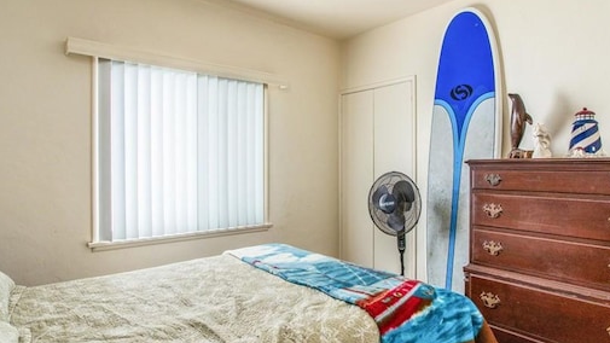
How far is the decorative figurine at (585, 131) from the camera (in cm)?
204.5
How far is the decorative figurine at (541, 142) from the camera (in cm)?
219.7
